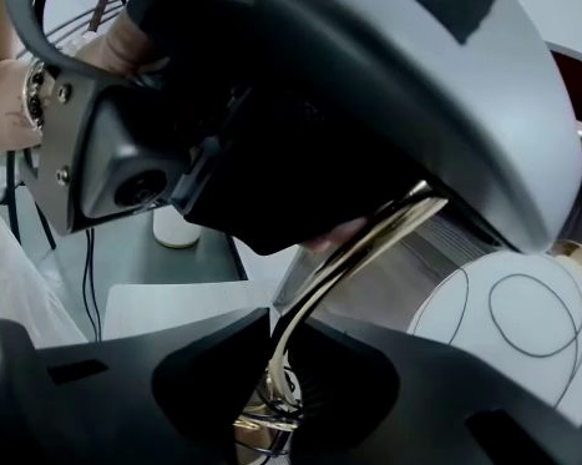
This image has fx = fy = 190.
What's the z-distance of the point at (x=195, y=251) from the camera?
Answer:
101.4 cm
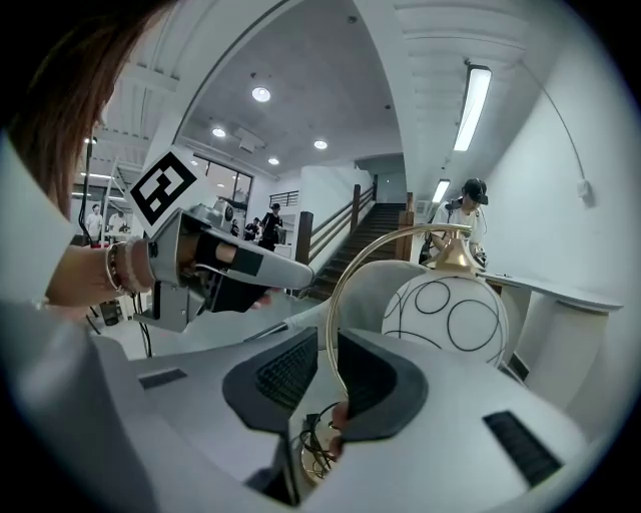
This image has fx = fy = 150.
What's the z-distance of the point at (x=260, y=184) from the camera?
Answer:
710.4 cm
